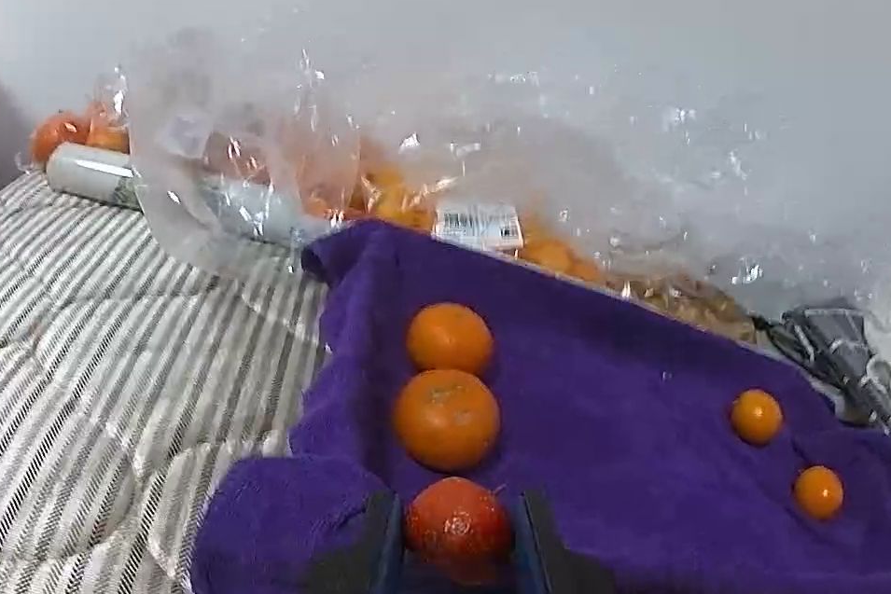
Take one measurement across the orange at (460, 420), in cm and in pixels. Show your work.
Physical size ≈ 4.1 cm
Edge pixels: (393, 420), (499, 420)
Size in pixels = 499 - 393 = 106 px
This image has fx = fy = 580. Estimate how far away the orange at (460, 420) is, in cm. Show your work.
Distance = focal length × physical size / size in pixels = 580 × 4.1 / 106 = 22.4 cm
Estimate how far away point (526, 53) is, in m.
0.40
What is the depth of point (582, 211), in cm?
40.3
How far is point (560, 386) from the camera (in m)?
0.30
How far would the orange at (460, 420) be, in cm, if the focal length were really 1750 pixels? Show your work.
Distance = focal length × physical size / size in pixels = 1750 × 4.1 / 106 = 67.7 cm
